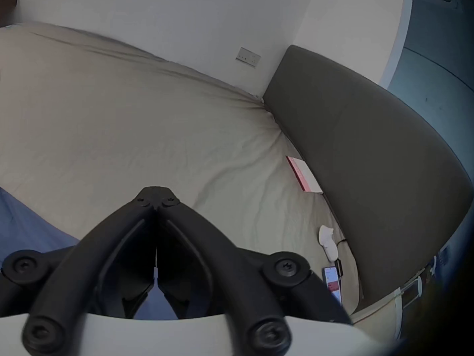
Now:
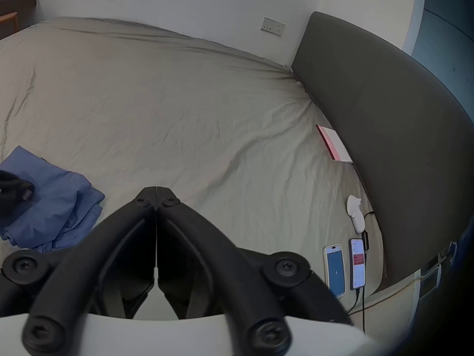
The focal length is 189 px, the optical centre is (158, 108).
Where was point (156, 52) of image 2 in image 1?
[128, 71]
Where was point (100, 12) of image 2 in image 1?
[77, 23]
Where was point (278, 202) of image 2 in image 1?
[248, 236]
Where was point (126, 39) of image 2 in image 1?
[100, 54]
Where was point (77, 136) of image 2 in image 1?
[35, 152]
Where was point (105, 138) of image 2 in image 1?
[64, 158]
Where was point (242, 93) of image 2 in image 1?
[213, 121]
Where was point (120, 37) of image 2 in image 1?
[93, 52]
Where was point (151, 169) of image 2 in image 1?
[112, 198]
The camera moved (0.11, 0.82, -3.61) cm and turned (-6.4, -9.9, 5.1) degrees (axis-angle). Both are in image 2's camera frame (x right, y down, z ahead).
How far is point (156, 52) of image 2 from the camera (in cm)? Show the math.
In image 1: (128, 71)
Lens distortion: small
Without the rotation = (128, 71) rotated by (6.4, 9.9, -5.1) degrees = (156, 51)
Parallax in y = 51 - 52 = -1 px, too small to triangulate
Depth: about 96.9 cm
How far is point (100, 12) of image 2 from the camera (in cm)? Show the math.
In image 1: (77, 23)
Lens distortion: too large to triangulate
Depth: about 135.4 cm
